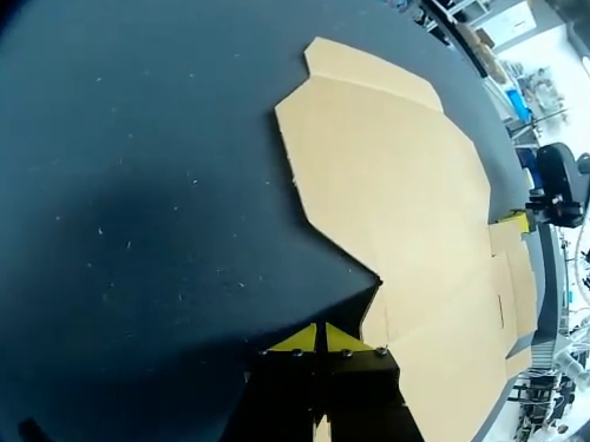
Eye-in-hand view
Taking the cardboard seen at (405, 196) as the reference, point (406, 129) is farther away by 0.025 meters.
Seen from the camera, point (359, 87) lies at a depth of 0.169 meters.
Judging by eye, point (171, 383) is 0.074 meters from the camera.
The estimated depth of point (522, 163) from the camera is 2.402 meters.
As the crow flies, point (220, 106) to the cardboard seen at (405, 196) is 0.129 meters.
As for point (244, 33) and point (220, 106), the farther away is point (244, 33).
From the viewpoint of this photo, point (143, 67) is 0.100 meters away.
